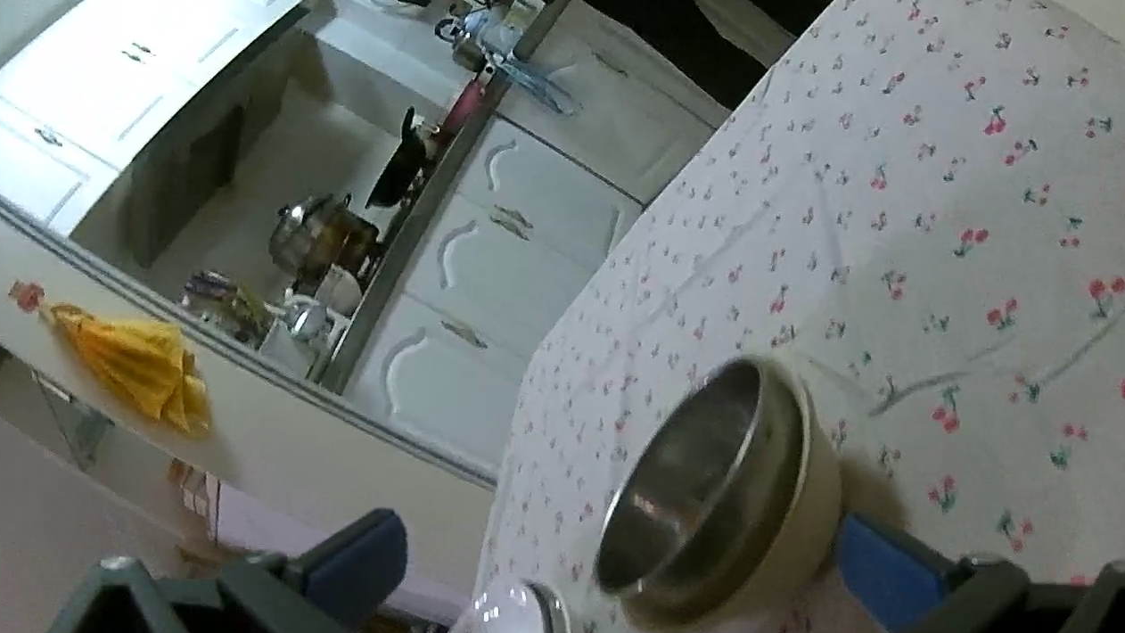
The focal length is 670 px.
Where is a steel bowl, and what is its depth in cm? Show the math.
Pixel: (685, 551)
Endpoints: (641, 597), (785, 377)
Apparent size = √((785 - 641)² + (597 - 377)²) = 263 px
Physical size ≈ 8.0 cm
Distance = focal length · physical size / apparent size = 670 · 8.0 / 263 = 20.4 cm
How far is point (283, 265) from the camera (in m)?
1.592
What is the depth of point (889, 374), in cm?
22.9
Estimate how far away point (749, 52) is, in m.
1.490
